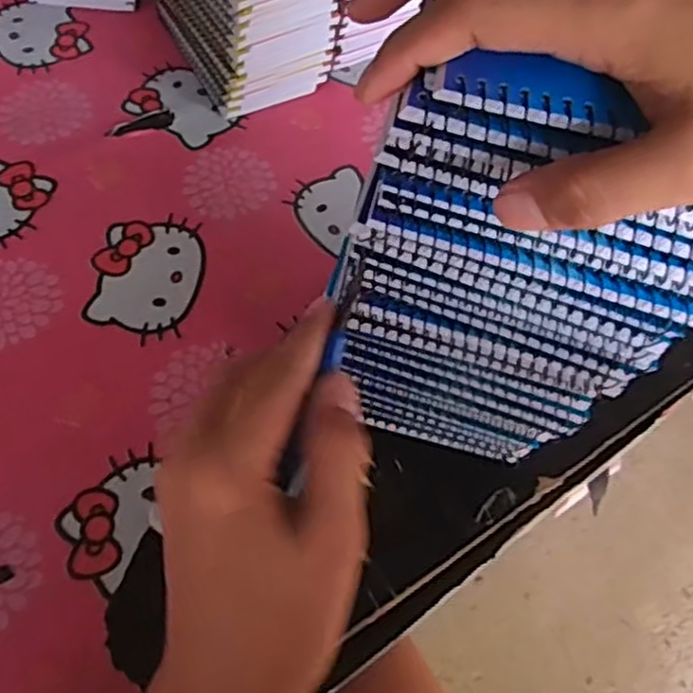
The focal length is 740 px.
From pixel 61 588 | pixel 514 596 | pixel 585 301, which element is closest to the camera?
pixel 585 301

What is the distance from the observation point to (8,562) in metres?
0.396

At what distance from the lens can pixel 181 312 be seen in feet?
1.549

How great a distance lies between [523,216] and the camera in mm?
226

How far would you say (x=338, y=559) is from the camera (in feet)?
0.897

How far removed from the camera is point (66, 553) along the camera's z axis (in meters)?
0.403

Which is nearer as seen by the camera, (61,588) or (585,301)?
(585,301)

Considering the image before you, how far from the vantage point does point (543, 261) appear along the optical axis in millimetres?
283

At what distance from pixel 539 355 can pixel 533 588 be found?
111.7 cm

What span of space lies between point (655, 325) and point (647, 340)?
0.013 meters

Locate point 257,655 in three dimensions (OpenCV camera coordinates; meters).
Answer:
(-0.031, 0.098, 0.266)

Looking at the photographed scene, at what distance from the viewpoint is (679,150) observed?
0.195 meters

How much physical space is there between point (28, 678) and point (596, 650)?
1.178m

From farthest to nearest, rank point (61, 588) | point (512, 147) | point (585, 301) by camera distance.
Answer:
point (61, 588), point (585, 301), point (512, 147)

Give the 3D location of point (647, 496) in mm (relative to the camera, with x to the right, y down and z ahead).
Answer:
(544, 256, 1490)

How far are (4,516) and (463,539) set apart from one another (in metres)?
0.251

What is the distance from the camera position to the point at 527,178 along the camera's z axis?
0.220 meters

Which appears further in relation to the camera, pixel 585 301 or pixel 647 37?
pixel 585 301

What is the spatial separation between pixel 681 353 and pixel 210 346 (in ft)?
1.028

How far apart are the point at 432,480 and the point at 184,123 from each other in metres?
0.309

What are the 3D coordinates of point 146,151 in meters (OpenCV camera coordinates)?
(-0.148, -0.144, 0.520)

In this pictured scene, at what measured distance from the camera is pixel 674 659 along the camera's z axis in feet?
4.578

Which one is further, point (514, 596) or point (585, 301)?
point (514, 596)
